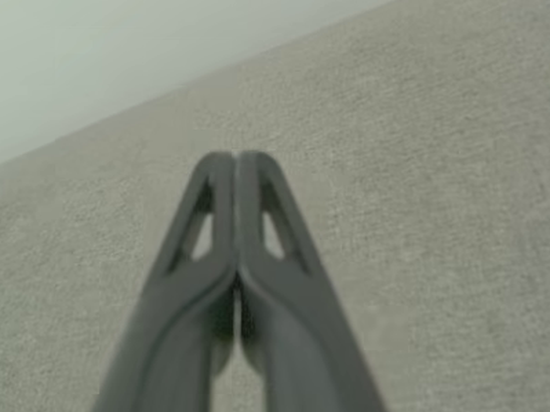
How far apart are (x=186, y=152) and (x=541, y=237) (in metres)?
0.237

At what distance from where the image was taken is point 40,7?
691 mm

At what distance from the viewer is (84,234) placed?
41.9cm

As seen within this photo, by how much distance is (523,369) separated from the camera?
0.233 m

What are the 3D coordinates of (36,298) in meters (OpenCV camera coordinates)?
(-0.141, 0.054, 0.395)

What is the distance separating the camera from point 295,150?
37.5 centimetres

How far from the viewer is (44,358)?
35.3 cm

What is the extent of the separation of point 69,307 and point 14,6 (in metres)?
0.453

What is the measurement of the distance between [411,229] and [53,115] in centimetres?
60.8

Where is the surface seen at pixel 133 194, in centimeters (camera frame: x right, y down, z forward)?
(-9.1, -0.7, 42.6)

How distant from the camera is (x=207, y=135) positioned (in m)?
0.439

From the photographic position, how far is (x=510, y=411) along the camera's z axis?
0.227 meters

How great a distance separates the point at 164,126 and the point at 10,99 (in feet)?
1.263

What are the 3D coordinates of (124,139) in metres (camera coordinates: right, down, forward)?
(-0.115, -0.051, 0.506)

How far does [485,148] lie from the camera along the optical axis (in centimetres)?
30.7

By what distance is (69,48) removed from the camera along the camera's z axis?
2.378ft
